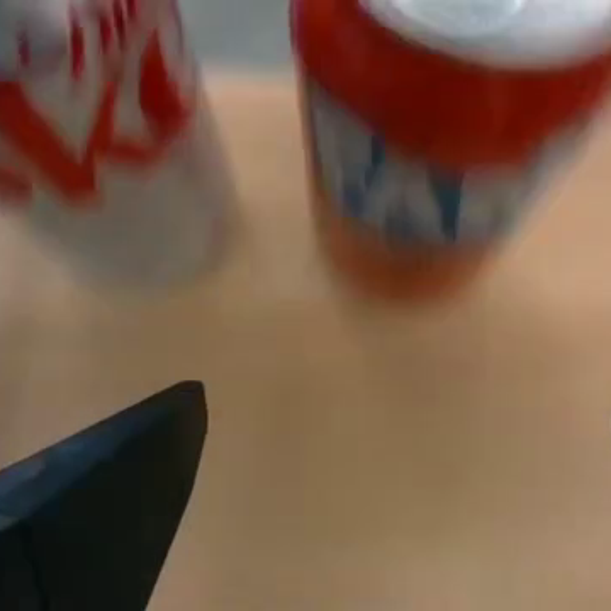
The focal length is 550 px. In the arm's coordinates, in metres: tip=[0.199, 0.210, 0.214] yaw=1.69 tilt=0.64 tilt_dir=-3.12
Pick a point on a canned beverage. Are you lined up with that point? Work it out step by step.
Canned beverage: pixel (457, 87)
Spot straight below the gripper: (379, 432)
Gap right in the image: about 0.002 m
Gap up in the image: about 0.044 m
Image right, in the arm's axes = (cos(yaw), sin(yaw)) = (cos(1.69), sin(1.69)) = (-0.119, 0.993)
Image up, in the arm's axes = (-sin(yaw), cos(yaw)) = (-0.993, -0.119)
Move = gap right * image right + gap up * image up = 0.002 * (-0.119, 0.993) + 0.044 * (-0.993, -0.119) = (-0.044, -0.003) m
New position = tip + move = (0.199, 0.210) + (-0.044, -0.003) = (0.155, 0.207) m
Length of the move = sqrt((-0.044)^2 + (-0.003)^2) = 0.044 m
Lined up (within 0.02 m)? 0.044 >= 0.02, so no
